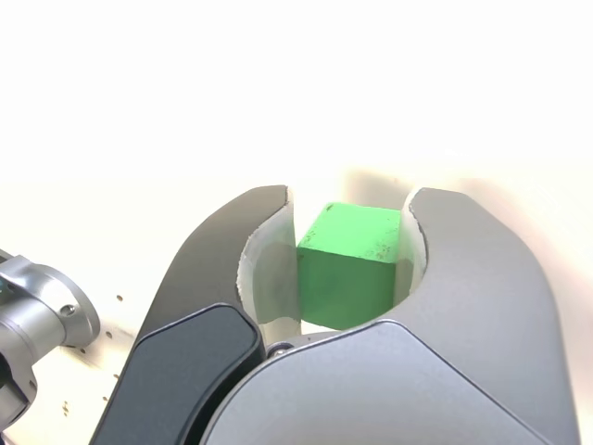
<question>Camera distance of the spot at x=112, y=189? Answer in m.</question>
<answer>Close to 0.295 meters.</answer>
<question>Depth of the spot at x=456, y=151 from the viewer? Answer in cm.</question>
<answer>That's 19.2 centimeters.</answer>
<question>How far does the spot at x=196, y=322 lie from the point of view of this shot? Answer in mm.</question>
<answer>Approximately 71 millimeters.</answer>
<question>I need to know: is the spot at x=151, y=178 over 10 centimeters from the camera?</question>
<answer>Yes</answer>
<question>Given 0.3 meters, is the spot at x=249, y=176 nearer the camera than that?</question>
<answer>Yes</answer>
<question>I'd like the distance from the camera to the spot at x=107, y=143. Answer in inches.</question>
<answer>10.8 inches from the camera.</answer>
